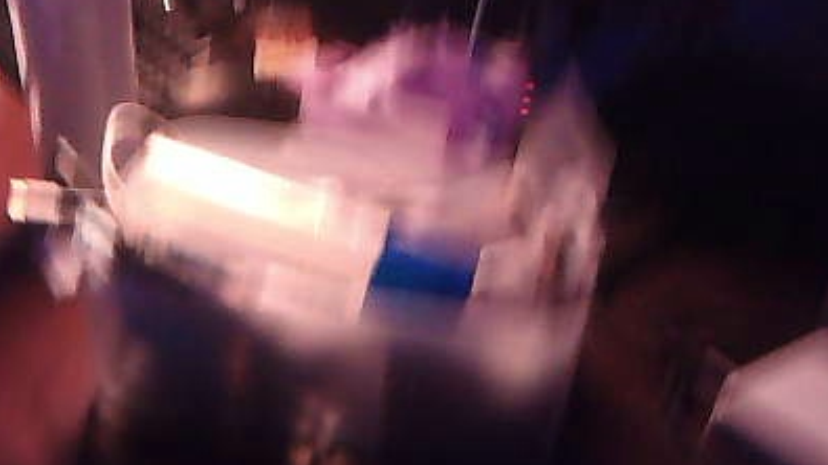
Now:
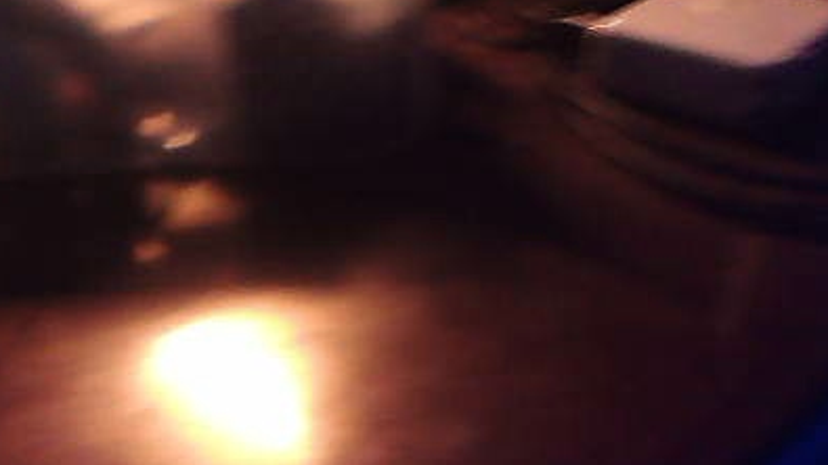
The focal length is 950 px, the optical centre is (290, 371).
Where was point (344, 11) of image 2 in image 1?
[489, 371]
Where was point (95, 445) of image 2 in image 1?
out of view
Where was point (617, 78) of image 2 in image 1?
[726, 436]
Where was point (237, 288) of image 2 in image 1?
out of view
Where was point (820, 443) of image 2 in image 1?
out of view
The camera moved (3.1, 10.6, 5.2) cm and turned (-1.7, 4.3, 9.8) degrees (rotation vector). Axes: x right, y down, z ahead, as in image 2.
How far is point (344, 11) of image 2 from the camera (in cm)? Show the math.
Same point in image 1: (489, 371)
Lens distortion: small
Without the rotation = (489, 371) rotated by (1.7, -4.3, -9.8) degrees = (411, 316)
Parallax in y = 316 - 11 = 305 px
Pixels from centre = 316 - 371 = -55 px
Depth = (focal length * move down - pixels from centre * move ahead) / parallax = (950 * 10.6 - (-55) * 5.2) / 305 = (10070 - (-286)) / 305 = 10356 / 305 = 34.0 cm
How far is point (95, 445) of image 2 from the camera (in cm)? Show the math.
Same point in image 1: out of view, so can't triangulate
Depth by eye ≈ 26.7 cm
